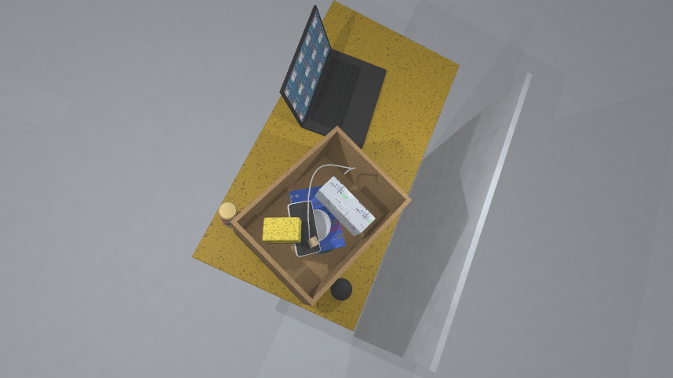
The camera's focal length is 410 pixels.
A string stretched from the point at (360, 81) to the can at (227, 212) would measure 0.67m.
By my estimate, the box at (344, 206) is 1.15m from the camera.
The distance from the camera to the point at (205, 45) is 2.34m.
The distance between the lens and the can at (227, 212) is 1.13m.
